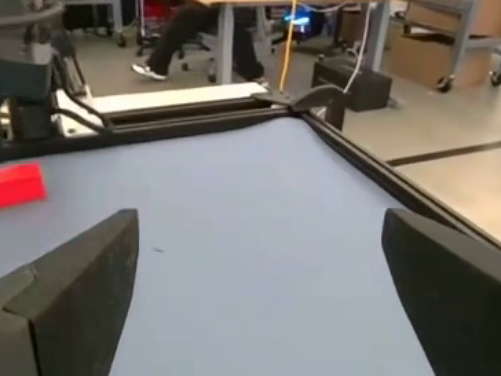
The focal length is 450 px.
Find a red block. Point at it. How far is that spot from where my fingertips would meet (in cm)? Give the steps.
Where the fingertips would meet: at (261, 226), depth ~ 10.9 cm
Red block: at (15, 182), depth ~ 43.7 cm
Forward = object depth - fingertip depth = 43.7 - 10.9 = 32.8 cm
Right of the fingertips ~ -20.9 cm
Down from the fingertips ~ 1.3 cm
Distance = sqrt(forward**2 + right**2 + down**2) = sqrt(32.8**2 + (-20.9)**2 + 1.3**2) = 38.9 cm
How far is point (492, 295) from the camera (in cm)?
7.0
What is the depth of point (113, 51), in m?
3.72
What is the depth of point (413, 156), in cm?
234.3
